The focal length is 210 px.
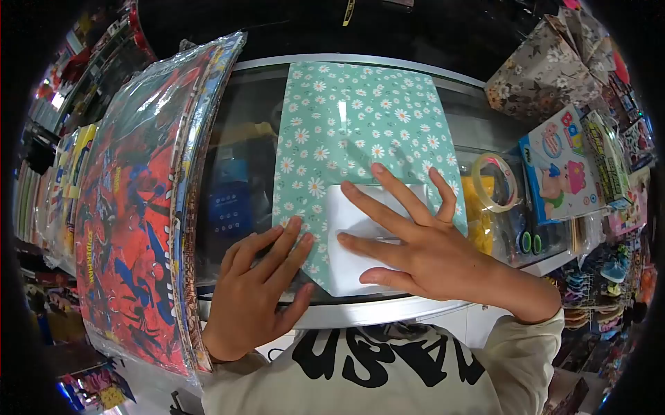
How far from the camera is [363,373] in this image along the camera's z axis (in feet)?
0.575

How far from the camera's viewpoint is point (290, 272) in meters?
0.192

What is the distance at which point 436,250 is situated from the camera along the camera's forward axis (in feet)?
0.537

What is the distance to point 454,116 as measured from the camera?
74.6cm

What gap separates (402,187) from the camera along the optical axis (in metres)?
0.175

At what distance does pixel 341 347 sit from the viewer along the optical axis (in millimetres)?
210

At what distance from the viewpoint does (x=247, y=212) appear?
1.123 feet

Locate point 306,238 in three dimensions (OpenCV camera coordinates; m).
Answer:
(-0.032, 0.025, 0.212)

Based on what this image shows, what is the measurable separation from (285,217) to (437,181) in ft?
0.506

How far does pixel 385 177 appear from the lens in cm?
17.5

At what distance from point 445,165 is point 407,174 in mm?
56

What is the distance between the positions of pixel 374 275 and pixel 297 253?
0.076 metres

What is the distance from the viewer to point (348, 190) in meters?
0.188

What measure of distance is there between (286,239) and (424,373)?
207mm

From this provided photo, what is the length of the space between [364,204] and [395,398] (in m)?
0.193

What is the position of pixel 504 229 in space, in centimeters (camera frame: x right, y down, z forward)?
(40.6, 3.8, 40.3)

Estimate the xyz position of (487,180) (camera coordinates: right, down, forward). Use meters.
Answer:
(0.359, -0.081, 0.415)

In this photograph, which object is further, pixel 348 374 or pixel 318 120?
pixel 318 120

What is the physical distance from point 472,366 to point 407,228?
7.76 inches
